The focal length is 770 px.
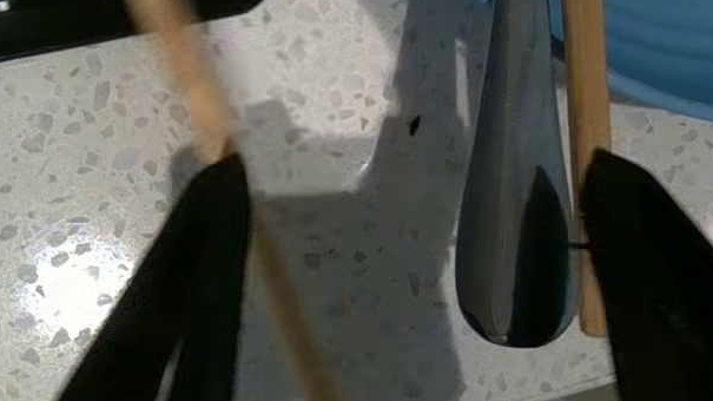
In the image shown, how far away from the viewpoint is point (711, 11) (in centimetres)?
15.8

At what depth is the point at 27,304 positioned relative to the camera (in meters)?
0.163

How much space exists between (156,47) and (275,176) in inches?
1.42

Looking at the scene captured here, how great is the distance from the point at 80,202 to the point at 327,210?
53 millimetres

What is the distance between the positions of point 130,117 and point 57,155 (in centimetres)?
1.7

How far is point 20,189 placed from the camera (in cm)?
16.0

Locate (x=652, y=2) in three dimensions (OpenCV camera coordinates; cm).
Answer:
(5.9, -3.9, 15.5)

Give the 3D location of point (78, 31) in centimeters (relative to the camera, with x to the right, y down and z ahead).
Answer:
(-5.4, -3.3, 14.7)

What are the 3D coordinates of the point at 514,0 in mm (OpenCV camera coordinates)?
(26, -33, 128)

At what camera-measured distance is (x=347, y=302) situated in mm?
164

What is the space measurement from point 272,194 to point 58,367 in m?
0.061

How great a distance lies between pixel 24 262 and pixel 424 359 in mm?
89

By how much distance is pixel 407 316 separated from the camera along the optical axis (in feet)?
0.543

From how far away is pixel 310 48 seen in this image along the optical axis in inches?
6.25

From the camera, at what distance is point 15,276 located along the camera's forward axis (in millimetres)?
162

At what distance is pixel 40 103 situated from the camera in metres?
0.158

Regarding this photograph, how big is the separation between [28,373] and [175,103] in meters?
0.067

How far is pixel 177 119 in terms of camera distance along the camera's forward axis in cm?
16.3
